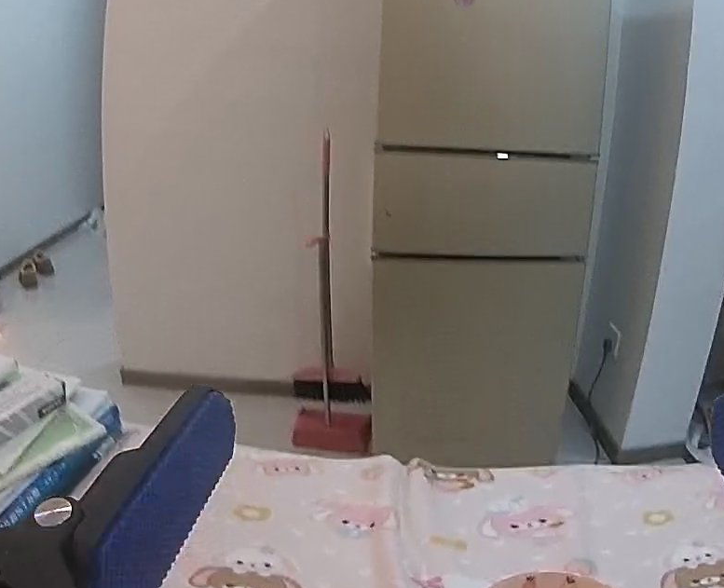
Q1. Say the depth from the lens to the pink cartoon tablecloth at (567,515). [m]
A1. 0.51 meters

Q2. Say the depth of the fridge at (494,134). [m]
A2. 1.20 meters

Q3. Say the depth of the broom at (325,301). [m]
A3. 1.60 meters

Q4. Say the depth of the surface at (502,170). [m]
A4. 1.23 meters

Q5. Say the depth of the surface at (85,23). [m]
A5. 3.20 meters

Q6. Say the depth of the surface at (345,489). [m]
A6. 0.55 meters

